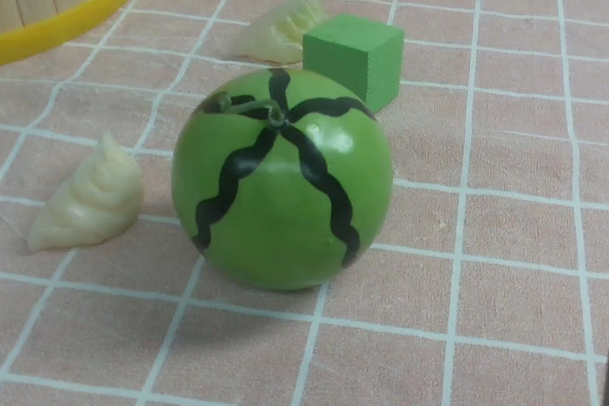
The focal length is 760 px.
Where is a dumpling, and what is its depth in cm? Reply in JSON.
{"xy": [90, 211], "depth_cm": 28.4}
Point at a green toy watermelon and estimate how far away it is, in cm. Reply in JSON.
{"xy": [281, 167], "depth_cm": 22.7}
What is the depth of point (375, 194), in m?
0.245
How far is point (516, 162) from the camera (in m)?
0.337
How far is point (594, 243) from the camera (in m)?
0.302
